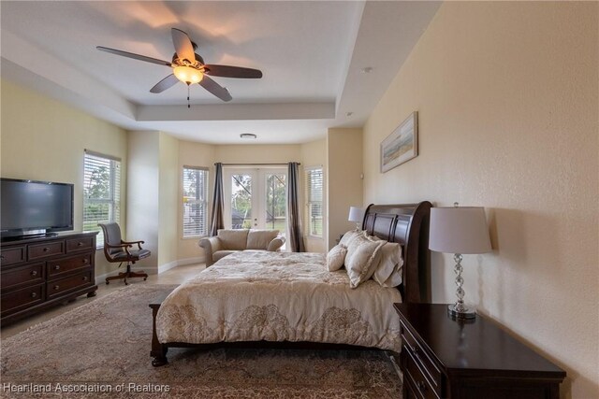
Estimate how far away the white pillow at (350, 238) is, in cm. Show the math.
Opposite edges: (339, 244), (363, 230)
Physical span ≈ 33.0 cm
Apparent span = √((363 − 339)² + (244 − 230)²) = 28 px
Focal length ≈ 270 px
Depth = focal length × physical span ÷ apparent span = 270 × 33.0 ÷ 28 = 318.2 cm
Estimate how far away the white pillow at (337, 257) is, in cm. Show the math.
Opposite edges: (339, 243), (333, 271)
Physical span ≈ 29.7 cm
Apparent span = √((339 − 333)² + (271 − 243)²) = 29 px
Depth = focal length × physical span ÷ apparent span = 270 × 29.7 ÷ 29 = 276.5 cm
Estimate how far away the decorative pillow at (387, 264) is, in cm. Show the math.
Opposite edges: (387, 242), (387, 287)
Physical span ≈ 37.2 cm
Apparent span = 287 − 242 = 45 px
Depth = focal length × physical span ÷ apparent span = 270 × 37.2 ÷ 45 = 223.2 cm
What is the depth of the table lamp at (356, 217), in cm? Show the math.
Opposite edges: (356, 206), (356, 228)
Physical span ≈ 34.0 cm
Apparent span = 228 − 206 = 22 px
Depth = focal length × physical span ÷ apparent span = 270 × 34.0 ÷ 22 = 417.3 cm
